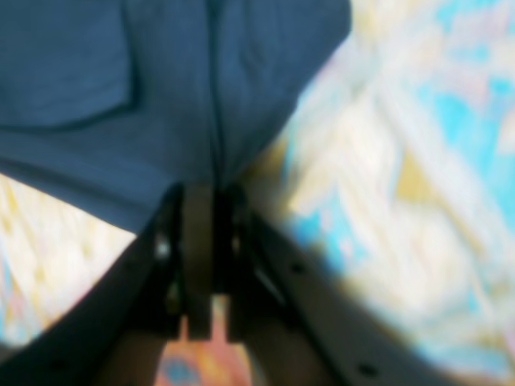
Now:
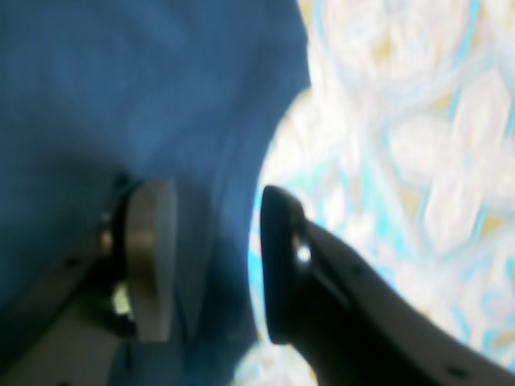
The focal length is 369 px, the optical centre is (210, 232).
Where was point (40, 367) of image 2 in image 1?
on the gripper
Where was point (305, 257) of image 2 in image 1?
moved
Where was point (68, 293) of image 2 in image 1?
on the gripper
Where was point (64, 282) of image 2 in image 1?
on the gripper
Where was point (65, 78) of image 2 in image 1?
out of view
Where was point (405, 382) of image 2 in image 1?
on the gripper
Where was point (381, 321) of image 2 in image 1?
on the gripper
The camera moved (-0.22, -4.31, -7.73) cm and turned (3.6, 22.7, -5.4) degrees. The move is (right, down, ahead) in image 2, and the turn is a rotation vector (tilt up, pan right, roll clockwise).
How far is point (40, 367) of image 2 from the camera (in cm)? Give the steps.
Match in image 1: it moves with the camera, so can't triangulate
Depth ~ 6.4 cm
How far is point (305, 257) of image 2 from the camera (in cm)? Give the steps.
Match in image 1: it moved, so can't triangulate
Depth ~ 8.3 cm
